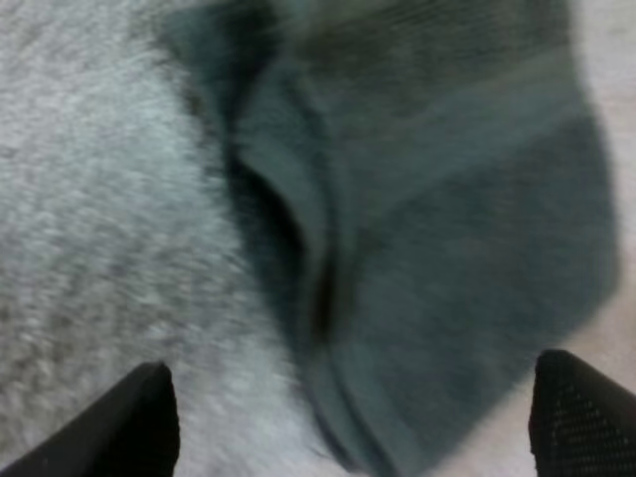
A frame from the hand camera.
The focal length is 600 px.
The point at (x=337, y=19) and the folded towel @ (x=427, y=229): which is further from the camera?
the folded towel @ (x=427, y=229)
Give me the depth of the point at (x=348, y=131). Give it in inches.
6.7 in
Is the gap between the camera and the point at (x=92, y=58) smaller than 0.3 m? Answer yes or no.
yes
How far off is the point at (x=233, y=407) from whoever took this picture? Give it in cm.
15.2 cm
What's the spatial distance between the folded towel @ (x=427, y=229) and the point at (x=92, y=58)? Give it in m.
0.109 m
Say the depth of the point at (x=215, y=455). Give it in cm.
14.8 cm
